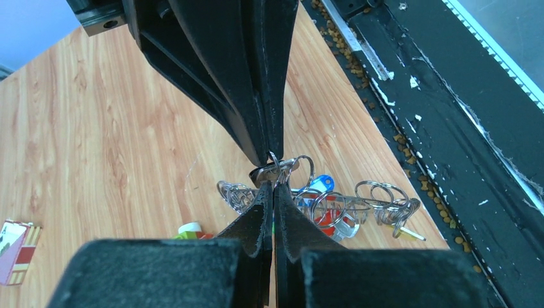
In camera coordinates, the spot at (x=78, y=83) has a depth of 21.2 inches.
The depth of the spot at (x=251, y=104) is 4.4 inches.
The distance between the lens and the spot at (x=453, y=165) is 11.0 inches.
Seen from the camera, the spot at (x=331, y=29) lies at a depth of 15.5 inches.
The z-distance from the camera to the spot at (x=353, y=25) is 14.5 inches.
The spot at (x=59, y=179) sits 18.7 inches from the camera.
